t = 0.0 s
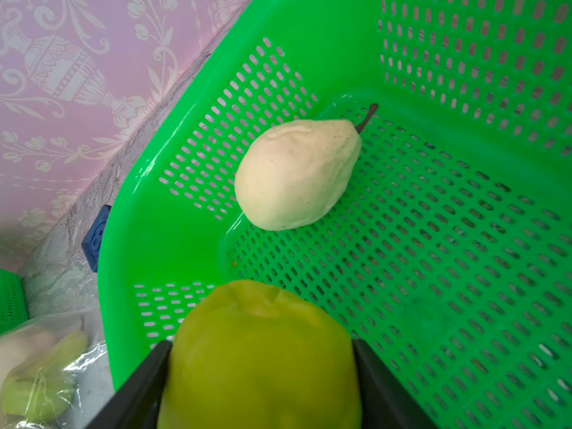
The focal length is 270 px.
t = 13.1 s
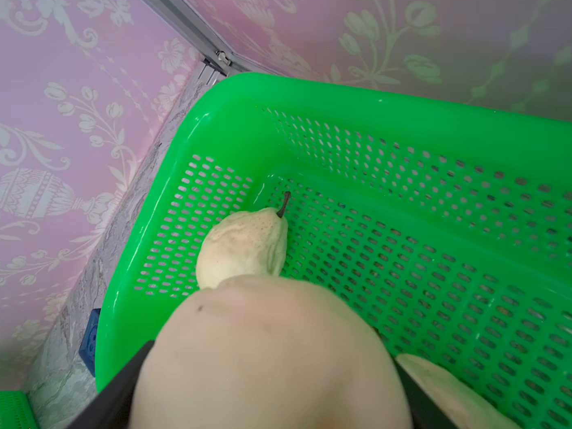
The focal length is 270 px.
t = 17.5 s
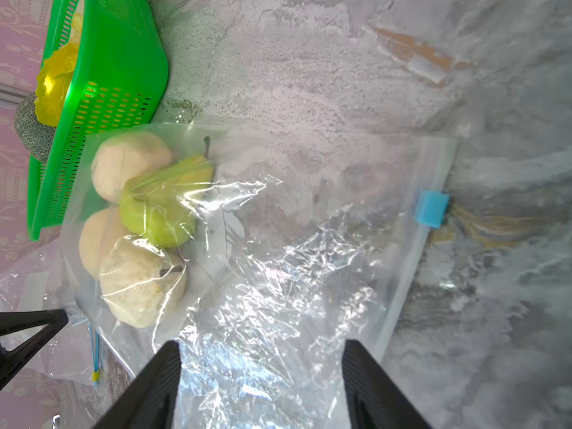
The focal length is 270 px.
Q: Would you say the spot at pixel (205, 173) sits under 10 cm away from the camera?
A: No.
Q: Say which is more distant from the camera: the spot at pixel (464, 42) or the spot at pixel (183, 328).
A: spot at pixel (183, 328)
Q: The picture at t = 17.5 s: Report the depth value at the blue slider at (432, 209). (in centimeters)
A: 13.3
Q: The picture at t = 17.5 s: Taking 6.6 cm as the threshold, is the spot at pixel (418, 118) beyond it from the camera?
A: Yes.
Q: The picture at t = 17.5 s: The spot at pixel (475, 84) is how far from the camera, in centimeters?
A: 12.4
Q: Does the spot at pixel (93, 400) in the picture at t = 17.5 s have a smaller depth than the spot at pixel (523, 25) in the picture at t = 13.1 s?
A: No.
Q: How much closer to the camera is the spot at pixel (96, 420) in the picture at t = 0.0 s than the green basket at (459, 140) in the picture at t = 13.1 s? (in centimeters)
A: 6.2
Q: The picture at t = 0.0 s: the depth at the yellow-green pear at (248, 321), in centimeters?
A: 8.1
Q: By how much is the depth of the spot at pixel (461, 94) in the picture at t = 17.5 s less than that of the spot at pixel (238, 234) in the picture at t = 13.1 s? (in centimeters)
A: 7.8
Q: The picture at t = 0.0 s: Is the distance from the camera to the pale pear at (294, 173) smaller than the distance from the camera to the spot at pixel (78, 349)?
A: Yes.
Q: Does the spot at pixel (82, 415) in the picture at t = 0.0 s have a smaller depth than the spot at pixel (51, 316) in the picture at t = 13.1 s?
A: Yes.
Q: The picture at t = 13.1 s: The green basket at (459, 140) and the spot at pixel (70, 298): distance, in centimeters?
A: 61.4
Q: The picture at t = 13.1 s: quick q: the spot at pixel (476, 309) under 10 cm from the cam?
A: No.
